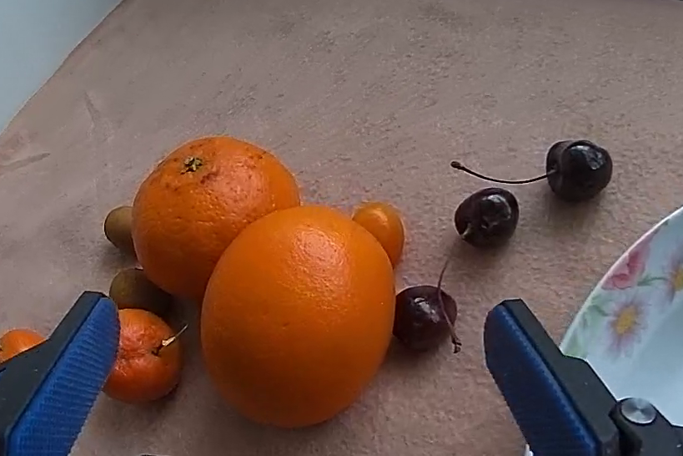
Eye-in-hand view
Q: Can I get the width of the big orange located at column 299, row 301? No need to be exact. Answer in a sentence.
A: The real width of the big orange located at column 299, row 301 is roughly 61 mm.
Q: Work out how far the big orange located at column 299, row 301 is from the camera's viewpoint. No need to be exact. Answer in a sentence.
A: From the viewpoint of this photo, the big orange located at column 299, row 301 is 144 mm away.
